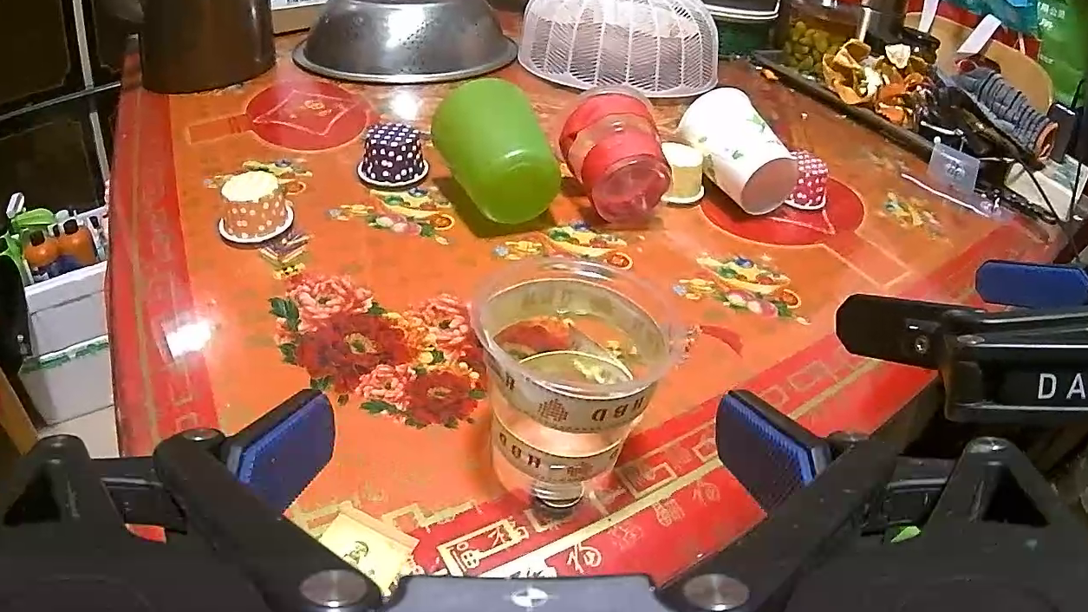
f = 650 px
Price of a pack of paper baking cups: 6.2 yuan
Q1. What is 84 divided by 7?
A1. 84 divided by 7 is 12.

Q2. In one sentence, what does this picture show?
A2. A black gripper with blue pads is held over a patterned red and orange table, with a clear plastic cup in front of it and other cups farther back.

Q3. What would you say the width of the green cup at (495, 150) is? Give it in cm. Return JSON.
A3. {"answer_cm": 6.4}

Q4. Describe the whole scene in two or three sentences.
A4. A table with a bright floral covering holds a clear plastic cup near the front, with larger cups lying on their sides and small polka-dot paper cups behind it. A metal colander and a white mesh dome sit upside down at the back. Dark gripper arms with blue pads frame the lower part of the view, and white containers holding bottles stand to the left of the table.

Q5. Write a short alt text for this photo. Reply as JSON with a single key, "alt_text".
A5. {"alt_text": "Assorted cups on a red and orange floral tabletop, seen from above a robotic gripper"}

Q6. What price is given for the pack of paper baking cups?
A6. 6.2 yuan

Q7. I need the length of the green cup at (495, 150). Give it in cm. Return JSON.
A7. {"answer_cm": 10.0}

